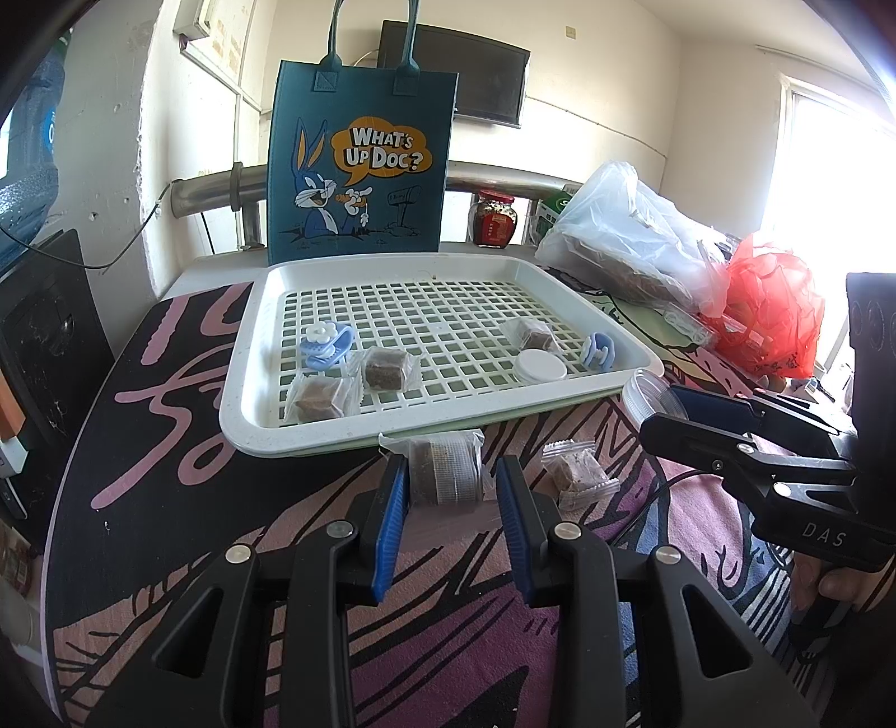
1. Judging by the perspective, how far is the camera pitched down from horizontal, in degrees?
35
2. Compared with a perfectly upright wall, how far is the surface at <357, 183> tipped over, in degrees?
6
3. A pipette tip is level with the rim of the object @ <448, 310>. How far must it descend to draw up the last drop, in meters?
0.028
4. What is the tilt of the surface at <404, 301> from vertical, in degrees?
88
